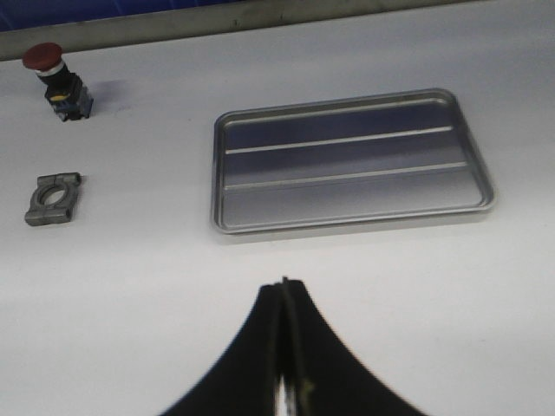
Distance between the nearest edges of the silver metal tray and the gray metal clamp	13 centimeters
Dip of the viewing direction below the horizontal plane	55°
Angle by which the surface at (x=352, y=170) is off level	1°
